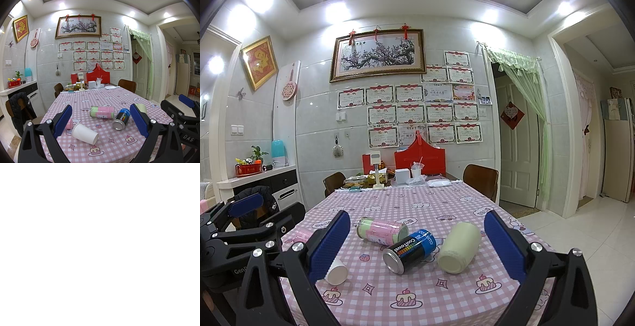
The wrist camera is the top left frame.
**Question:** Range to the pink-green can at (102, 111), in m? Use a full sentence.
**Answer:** The estimated depth of the pink-green can at (102, 111) from the camera is 0.387m.

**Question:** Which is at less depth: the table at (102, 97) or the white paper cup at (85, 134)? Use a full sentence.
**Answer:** Between the table at (102, 97) and the white paper cup at (85, 134), the one closer to the camera is the white paper cup.

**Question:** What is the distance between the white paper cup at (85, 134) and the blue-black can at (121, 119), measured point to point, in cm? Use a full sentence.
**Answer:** A straight line from the white paper cup at (85, 134) to the blue-black can at (121, 119) would be 16.0cm long.

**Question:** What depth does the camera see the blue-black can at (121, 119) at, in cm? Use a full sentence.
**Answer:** The range from the camera to the blue-black can at (121, 119) is 29.6cm.

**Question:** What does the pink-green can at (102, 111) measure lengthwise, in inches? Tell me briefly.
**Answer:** Tip to tip, the pink-green can at (102, 111) measures about 5.2in.

